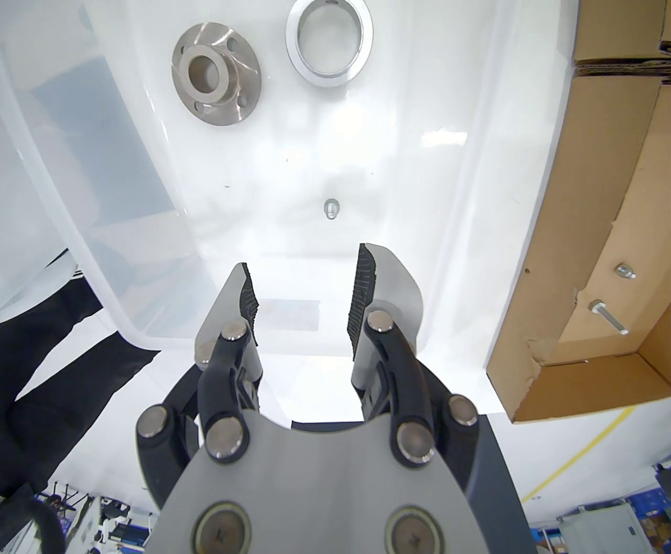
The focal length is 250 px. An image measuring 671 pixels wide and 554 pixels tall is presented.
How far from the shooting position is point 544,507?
311.3cm

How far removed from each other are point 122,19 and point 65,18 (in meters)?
0.033

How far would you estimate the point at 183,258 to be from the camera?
0.224 meters

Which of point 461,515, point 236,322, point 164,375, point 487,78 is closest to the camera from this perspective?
point 461,515

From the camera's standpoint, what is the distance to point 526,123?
162mm

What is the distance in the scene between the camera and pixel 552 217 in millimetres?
180

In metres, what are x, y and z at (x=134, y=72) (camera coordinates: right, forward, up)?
(-0.123, 0.158, 0.128)

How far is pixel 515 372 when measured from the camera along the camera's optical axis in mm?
249

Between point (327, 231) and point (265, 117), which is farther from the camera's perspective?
point (327, 231)

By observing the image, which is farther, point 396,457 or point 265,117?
point 265,117

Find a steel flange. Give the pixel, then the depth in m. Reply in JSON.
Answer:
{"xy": [214, 73], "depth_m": 0.153}

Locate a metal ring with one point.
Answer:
(328,42)

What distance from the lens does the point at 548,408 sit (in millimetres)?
262

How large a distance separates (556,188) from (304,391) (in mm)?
366

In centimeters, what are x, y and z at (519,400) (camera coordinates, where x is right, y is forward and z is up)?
(20.2, 24.3, -13.6)

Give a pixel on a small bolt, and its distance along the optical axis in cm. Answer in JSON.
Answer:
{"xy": [331, 206], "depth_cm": 20.4}

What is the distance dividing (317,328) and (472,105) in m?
0.243

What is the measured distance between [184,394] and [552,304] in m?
0.251

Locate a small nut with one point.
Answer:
(625, 273)

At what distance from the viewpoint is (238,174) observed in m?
0.195

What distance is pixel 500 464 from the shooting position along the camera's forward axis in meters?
0.759
